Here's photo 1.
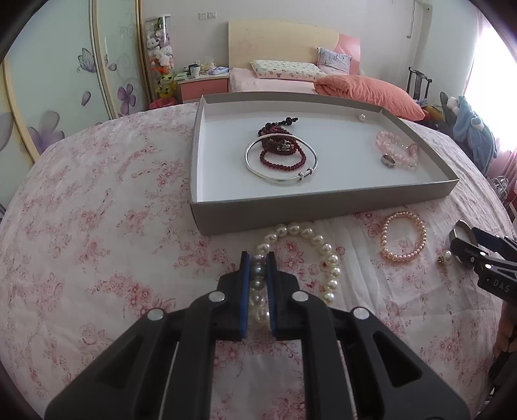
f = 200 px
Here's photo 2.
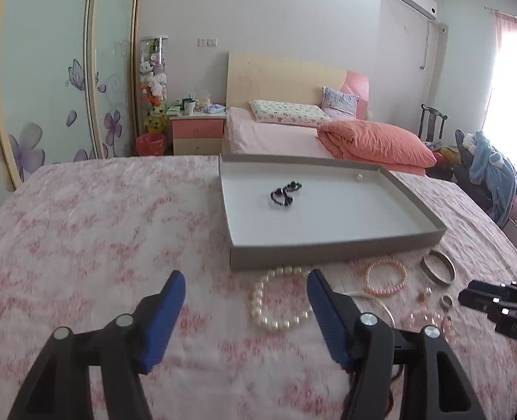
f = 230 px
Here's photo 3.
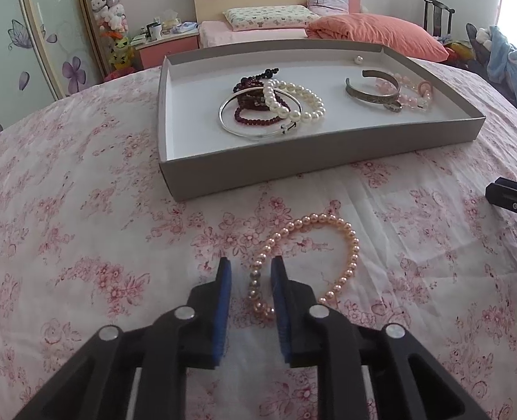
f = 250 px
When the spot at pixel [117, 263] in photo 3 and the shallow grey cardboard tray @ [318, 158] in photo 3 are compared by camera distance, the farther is the shallow grey cardboard tray @ [318, 158] in photo 3.
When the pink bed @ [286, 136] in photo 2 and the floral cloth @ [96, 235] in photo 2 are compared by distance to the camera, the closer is the floral cloth.
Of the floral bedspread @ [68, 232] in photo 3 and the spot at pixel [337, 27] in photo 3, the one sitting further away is the spot at pixel [337, 27] in photo 3.
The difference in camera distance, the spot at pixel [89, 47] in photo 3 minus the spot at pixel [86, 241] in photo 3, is 119 cm.
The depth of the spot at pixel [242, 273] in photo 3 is 13 cm.
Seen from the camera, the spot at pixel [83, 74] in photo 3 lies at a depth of 127 cm.
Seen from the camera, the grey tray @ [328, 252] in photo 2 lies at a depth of 23 cm.
